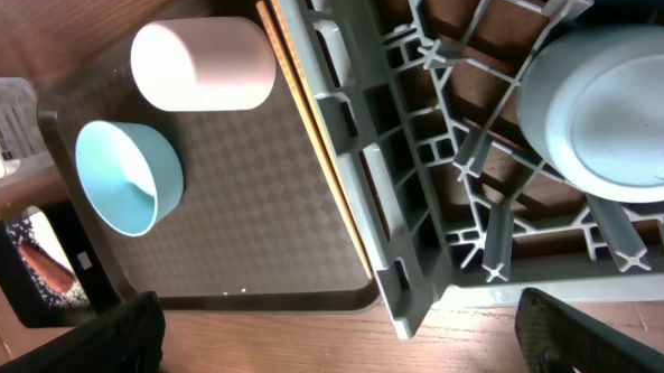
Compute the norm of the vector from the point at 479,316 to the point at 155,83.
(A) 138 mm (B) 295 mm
(B)
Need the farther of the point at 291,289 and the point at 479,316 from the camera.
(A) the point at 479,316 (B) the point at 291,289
(B)
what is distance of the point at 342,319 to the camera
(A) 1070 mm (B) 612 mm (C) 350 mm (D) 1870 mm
(C)
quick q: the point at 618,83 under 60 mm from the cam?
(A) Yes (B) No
(B)
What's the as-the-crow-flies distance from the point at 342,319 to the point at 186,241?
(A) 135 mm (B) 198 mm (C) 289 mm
(B)
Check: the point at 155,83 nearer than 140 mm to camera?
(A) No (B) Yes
(A)
